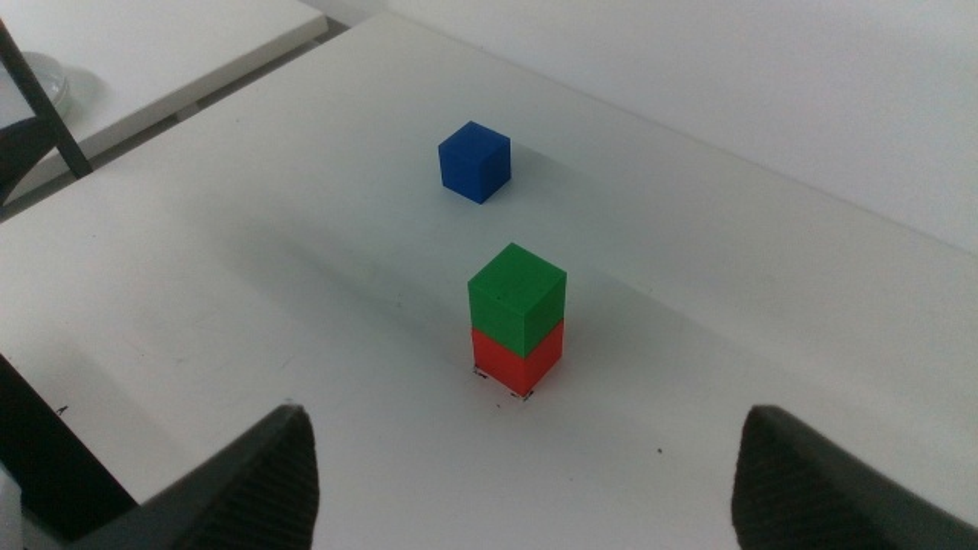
The green cube has a depth from the camera of 46 cm.
